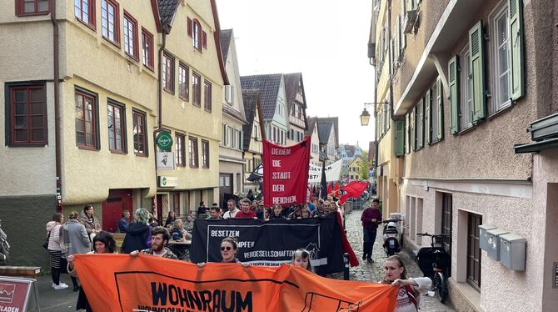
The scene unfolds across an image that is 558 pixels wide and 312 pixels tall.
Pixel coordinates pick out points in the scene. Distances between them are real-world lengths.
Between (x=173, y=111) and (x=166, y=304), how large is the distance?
48.9 ft

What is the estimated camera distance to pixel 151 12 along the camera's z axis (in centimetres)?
1809

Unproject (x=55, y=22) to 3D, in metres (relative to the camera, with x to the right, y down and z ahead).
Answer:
(-5.58, -3.33, 12.09)

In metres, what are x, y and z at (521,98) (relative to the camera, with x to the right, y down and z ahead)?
(2.83, -0.68, 5.66)

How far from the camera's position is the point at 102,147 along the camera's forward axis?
14188 mm

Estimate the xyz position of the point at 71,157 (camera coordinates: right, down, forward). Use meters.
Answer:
(-5.31, 0.03, 12.38)

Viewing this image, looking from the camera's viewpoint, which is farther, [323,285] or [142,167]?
[142,167]

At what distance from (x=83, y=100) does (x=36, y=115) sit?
4.61 feet

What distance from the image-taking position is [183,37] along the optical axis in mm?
21062

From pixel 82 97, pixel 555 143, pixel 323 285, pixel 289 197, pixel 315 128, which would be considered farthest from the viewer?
pixel 315 128

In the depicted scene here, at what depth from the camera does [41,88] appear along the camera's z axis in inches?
484

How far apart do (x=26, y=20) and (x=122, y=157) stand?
4.94m

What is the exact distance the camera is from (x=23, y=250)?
1216 cm

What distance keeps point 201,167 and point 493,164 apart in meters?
17.9

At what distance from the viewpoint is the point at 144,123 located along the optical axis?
1745 cm

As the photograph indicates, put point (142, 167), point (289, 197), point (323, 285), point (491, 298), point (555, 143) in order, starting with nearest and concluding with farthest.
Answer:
1. point (555, 143)
2. point (323, 285)
3. point (491, 298)
4. point (289, 197)
5. point (142, 167)

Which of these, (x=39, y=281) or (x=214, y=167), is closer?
(x=39, y=281)

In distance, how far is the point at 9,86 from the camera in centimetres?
1230

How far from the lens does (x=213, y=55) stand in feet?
82.8

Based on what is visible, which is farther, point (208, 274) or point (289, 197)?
point (289, 197)

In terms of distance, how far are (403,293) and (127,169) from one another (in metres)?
12.5

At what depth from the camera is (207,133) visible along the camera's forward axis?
957 inches

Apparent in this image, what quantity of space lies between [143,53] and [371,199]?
4105 centimetres
